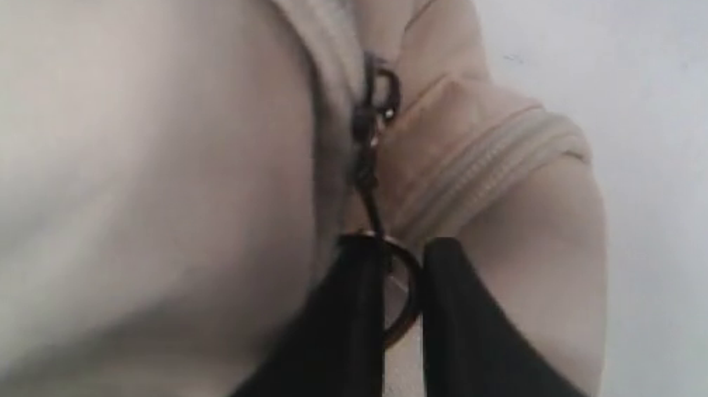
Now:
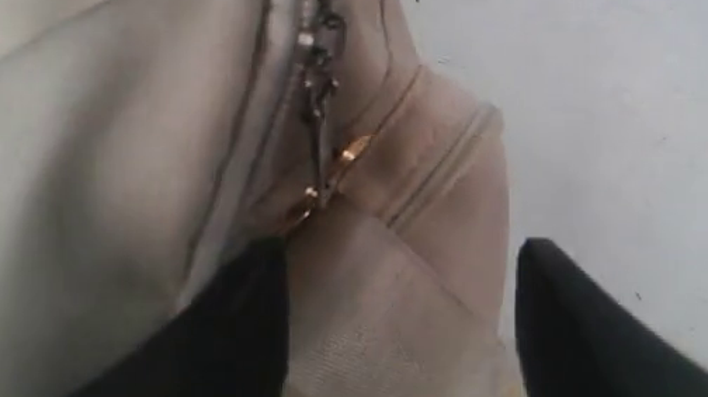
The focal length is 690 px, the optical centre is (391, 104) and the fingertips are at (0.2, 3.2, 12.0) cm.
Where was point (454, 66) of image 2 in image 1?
[524, 65]
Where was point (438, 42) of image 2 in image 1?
[506, 35]
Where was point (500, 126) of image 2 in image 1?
[585, 154]
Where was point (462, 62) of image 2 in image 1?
[534, 60]
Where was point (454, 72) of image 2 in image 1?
[525, 79]
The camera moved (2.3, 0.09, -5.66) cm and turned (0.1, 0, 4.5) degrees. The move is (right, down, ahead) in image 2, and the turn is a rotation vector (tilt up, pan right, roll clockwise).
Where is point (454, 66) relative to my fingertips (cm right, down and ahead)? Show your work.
Same point in image 1: (524, 65)
Lens distortion: small
With the camera's turn undone = (524, 65) rotated by (-0.1, 0, -4.5) degrees = (521, 56)
Shift in x = 521 - 454 = 67 px
Pixels from centre = 521 - 391 = 130 px
Depth = (focal length * move right - pixels from centre * move ahead) / shift = (690 * 2.3 - 130 * (-5.66)) / 67 = (1587 - (-735.8)) / 67 = 2322.8 / 67 = 34.7 cm
Right of the camera = (x - centre x) * depth / focal length = (454 - 391) * 34.7 / 690 = 3.2 cm
Down from the camera = (y - centre y) * depth / focal length = (66 - 104) * 34.7 / 690 = -1.9 cm
From the fingertips = (right, down, depth) - fingertips = (3.2, -1.9, 34.7) - (0.2, 3.2, 12.0) = (3.0, -5.1, 22.7) cm
Between the fingers? no
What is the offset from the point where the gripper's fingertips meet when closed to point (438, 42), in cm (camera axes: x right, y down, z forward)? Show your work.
Same point in image 1: (506, 35)
Lens distortion: small
With the camera's turn undone = (506, 35) rotated by (-0.1, 0, -4.5) degrees = (500, 27)
Shift in x = 500 - 438 = 62 px
Pixels from centre = 500 - 391 = 109 px
Depth = (focal length * move right - pixels from centre * move ahead) / shift = (690 * 2.3 - 109 * (-5.66)) / 62 = (1587 - (-616.94)) / 62 = 2203.94 / 62 = 35.5 cm
Right of the camera = (x - centre x) * depth / focal length = (438 - 391) * 35.5 / 690 = 2.4 cm
Down from the camera = (y - centre y) * depth / focal length = (42 - 104) * 35.5 / 690 = -3.2 cm
From the fingertips = (right, down, depth) - fingertips = (2.4, -3.2, 35.5) - (0.2, 3.2, 12.0) = (2.2, -6.4, 23.5) cm
Between the fingers? no
